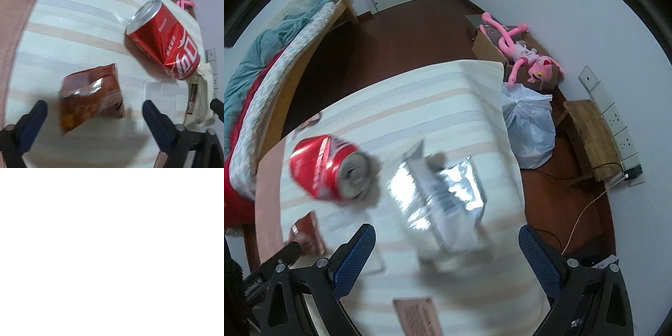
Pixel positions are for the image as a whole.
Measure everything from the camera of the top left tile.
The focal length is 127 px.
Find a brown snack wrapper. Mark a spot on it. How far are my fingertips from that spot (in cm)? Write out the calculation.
Where the fingertips would meet: pixel (94, 98), depth ~ 13.1 cm
Brown snack wrapper: pixel (91, 94), depth ~ 10.8 cm
Ahead = object depth - fingertip depth = 10.8 - 13.1 = -2.3 cm
Right of the fingertips ~ -0.2 cm
Down from the fingertips ~ -0.9 cm
Distance = sqrt(ahead**2 + right**2 + down**2) = sqrt((-2.3)**2 + (-0.2)**2 + (-0.9)**2) = 2.5 cm
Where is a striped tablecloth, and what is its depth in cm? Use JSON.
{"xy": [72, 24], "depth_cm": 15.2}
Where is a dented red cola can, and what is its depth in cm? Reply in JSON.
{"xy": [165, 40], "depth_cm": 12.8}
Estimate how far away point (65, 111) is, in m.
0.105
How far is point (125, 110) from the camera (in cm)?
15.0
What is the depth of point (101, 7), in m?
0.168
